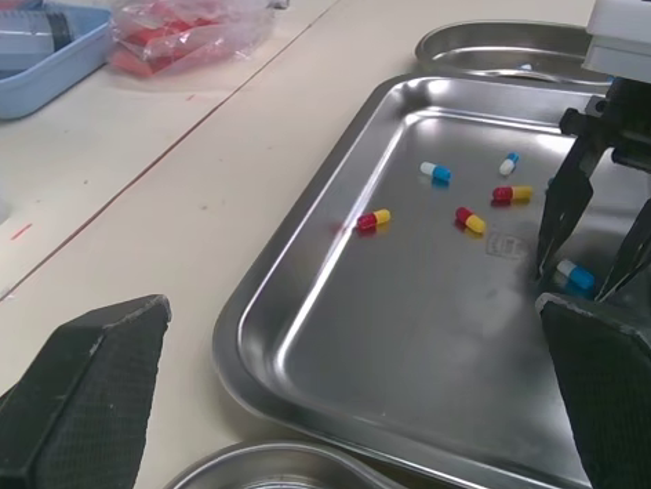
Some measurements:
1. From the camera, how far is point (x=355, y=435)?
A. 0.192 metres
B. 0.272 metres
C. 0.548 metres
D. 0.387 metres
A. 0.192 metres
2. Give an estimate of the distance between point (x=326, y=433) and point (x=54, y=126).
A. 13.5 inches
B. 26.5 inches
A. 13.5 inches
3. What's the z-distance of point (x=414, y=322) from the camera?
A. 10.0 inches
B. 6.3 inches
A. 10.0 inches
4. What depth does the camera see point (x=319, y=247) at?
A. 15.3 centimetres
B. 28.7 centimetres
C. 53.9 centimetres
B. 28.7 centimetres
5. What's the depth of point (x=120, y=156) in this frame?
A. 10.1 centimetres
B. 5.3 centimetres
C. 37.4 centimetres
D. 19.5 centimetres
C. 37.4 centimetres
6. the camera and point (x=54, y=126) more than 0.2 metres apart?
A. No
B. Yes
B. Yes
